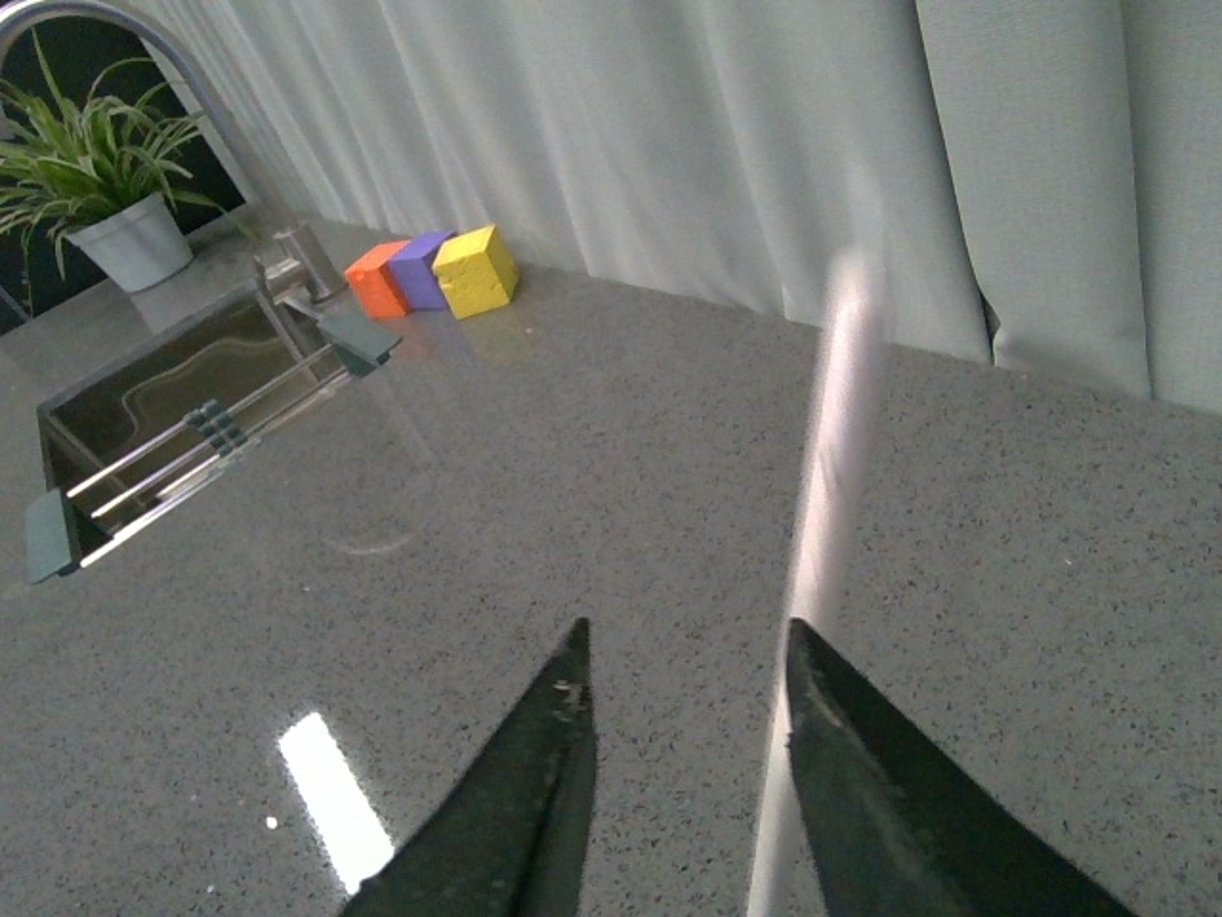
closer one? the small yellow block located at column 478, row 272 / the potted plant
The small yellow block
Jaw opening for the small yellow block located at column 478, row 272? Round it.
Approx. 3 inches
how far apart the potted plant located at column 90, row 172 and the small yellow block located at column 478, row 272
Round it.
Approx. 33 inches
